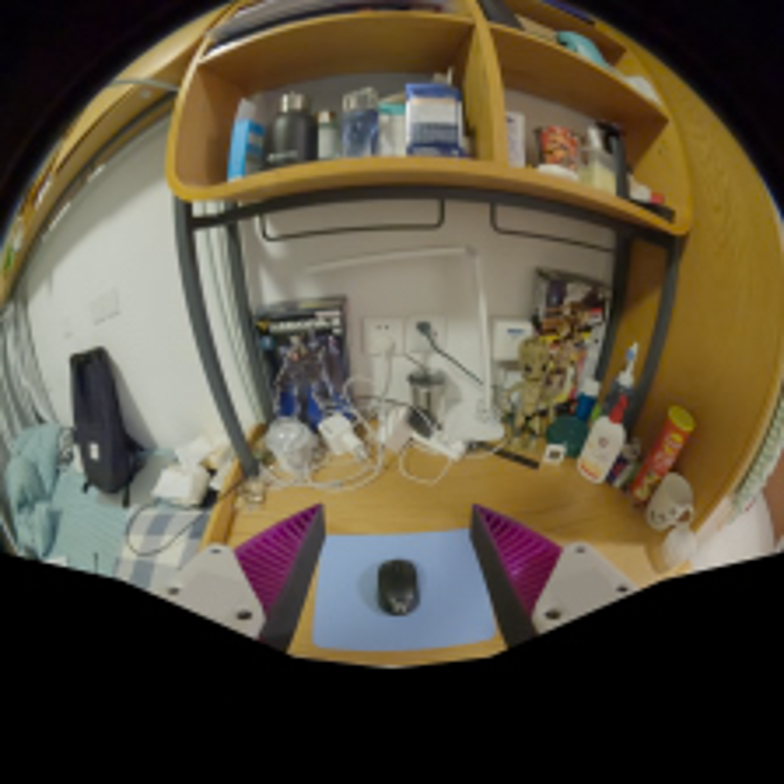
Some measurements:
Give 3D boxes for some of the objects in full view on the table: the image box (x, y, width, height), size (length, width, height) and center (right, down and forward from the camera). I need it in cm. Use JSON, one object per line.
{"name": "white power strip", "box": [413, 430, 53, 32], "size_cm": [11.2, 3.3, 3.8], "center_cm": [9.9, 12.1, 63.6]}
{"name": "white power adapter", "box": [378, 406, 35, 46], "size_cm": [8.1, 3.1, 9.6], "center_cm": [0.5, 8.9, 63.9]}
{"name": "white power adapter", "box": [318, 413, 46, 45], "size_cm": [10.4, 5.9, 6.1], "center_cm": [-10.8, 10.8, 65.0]}

